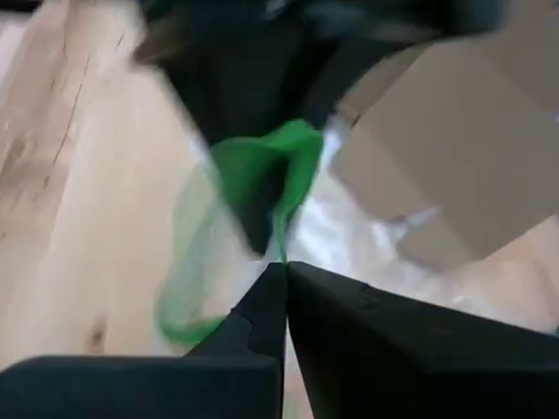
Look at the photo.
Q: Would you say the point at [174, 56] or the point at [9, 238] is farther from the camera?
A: The point at [9, 238]
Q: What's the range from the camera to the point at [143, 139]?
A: About 298 millimeters
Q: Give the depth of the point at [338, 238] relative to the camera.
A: About 299 millimeters
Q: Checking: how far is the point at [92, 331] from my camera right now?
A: About 210 millimeters
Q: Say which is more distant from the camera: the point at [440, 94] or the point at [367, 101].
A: The point at [367, 101]
